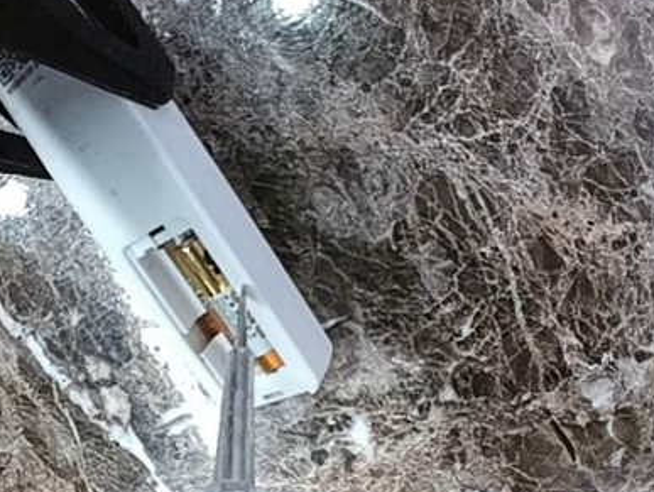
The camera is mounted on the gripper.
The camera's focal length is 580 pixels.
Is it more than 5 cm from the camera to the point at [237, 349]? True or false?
true
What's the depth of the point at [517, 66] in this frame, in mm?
roughly 176 mm
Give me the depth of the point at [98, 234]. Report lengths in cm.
roughly 14.7 cm
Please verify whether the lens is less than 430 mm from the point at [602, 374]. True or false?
true
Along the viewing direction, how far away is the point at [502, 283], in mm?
roughly 176 mm
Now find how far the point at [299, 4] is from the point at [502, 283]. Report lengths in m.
roughly 0.111 m
